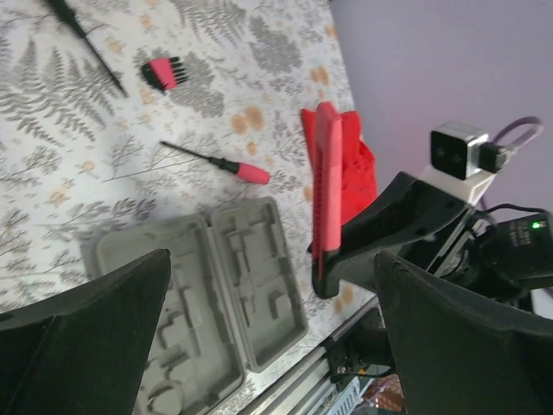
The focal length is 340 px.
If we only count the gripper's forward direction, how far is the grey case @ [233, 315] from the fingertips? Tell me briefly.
2.9 inches more.
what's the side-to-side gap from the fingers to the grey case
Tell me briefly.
It comes to 1.9 inches left.
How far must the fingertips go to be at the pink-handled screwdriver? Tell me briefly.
Looks like 12.5 inches.
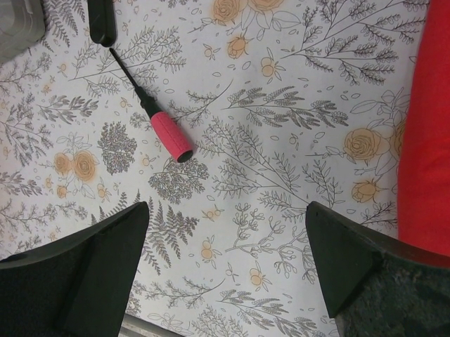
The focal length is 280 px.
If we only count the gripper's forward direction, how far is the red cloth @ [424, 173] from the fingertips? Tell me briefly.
1.7 inches more.
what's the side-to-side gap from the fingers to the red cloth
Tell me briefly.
It comes to 5.6 inches right.
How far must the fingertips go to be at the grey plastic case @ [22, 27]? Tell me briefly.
Looks like 13.7 inches.
